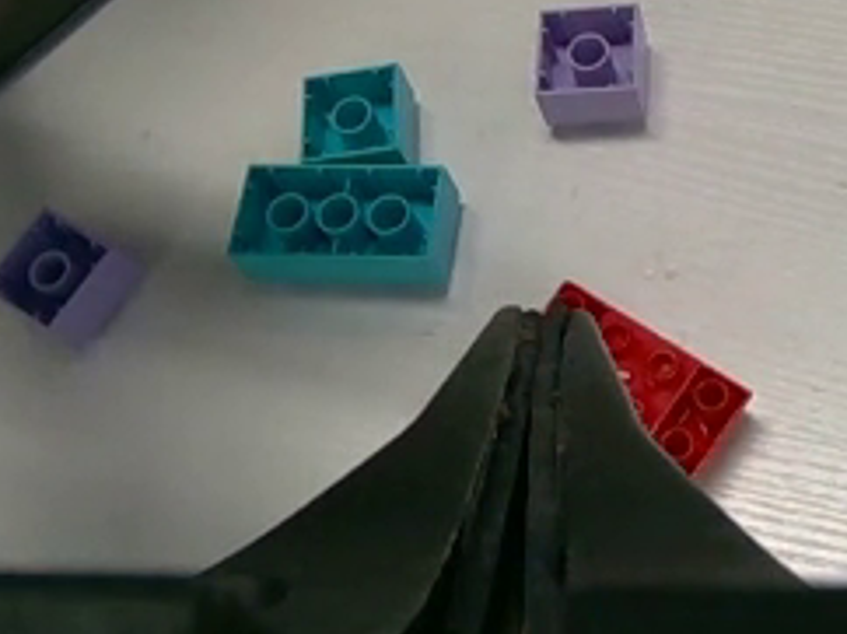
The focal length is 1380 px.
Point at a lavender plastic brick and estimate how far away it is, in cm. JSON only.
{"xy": [589, 47], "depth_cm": 42.9}
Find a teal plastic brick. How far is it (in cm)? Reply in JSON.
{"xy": [316, 225], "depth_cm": 41.9}
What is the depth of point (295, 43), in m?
0.471
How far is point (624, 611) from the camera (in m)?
0.034
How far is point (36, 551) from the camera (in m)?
0.399
